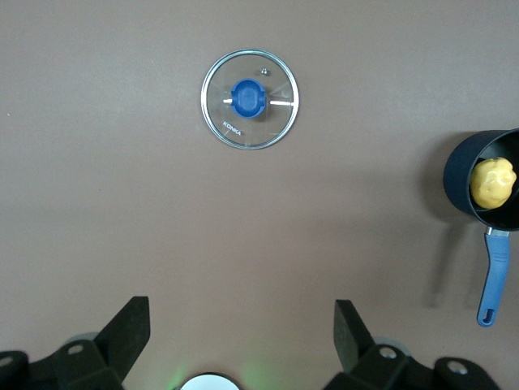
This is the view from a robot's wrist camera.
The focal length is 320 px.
range to the yellow potato:
0.522 m
gripper opening for the blue knob:
0.054 m
distance between the blue knob at pixel (247, 93) and the yellow potato at pixel (492, 178):
0.432 m
camera-to-blue knob distance:
0.506 m
